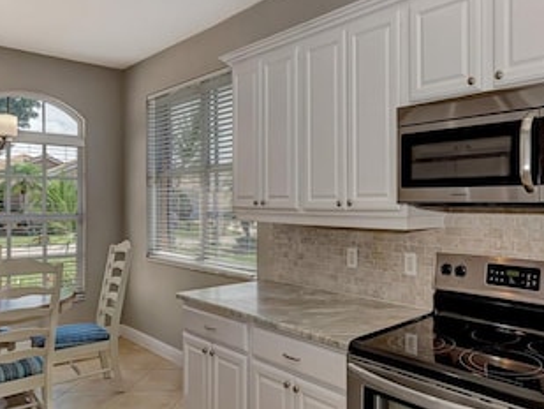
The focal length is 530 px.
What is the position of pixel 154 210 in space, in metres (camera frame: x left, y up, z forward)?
(1.07, -0.05, 5.28)

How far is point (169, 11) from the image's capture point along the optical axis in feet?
13.2

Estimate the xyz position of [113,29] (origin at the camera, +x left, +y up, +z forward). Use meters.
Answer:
(1.22, 1.39, 4.45)

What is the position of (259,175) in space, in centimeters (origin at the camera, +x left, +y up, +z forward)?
(5, 16, 301)

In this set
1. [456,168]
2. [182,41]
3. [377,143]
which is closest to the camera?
[456,168]

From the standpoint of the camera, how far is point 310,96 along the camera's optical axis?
2.61 meters

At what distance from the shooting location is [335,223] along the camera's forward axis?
8.34 ft

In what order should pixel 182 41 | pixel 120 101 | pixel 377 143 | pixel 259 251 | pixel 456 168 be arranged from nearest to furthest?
pixel 456 168 < pixel 377 143 < pixel 259 251 < pixel 182 41 < pixel 120 101

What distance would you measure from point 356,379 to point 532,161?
101 cm

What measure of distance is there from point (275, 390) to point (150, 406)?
180 cm

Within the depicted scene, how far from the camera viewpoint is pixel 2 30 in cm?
461

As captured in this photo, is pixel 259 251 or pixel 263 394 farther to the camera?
pixel 259 251

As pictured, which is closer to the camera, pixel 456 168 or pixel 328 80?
pixel 456 168

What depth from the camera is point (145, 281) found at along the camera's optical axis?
5333mm

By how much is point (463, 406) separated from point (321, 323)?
2.77ft

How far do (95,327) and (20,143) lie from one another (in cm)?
210

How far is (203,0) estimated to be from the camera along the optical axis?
148 inches

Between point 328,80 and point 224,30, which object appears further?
point 224,30

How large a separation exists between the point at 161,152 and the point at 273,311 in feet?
9.70

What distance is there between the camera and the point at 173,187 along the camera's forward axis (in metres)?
4.99

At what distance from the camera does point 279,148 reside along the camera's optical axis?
112 inches

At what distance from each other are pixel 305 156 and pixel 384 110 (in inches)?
22.1

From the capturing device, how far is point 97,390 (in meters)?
4.23
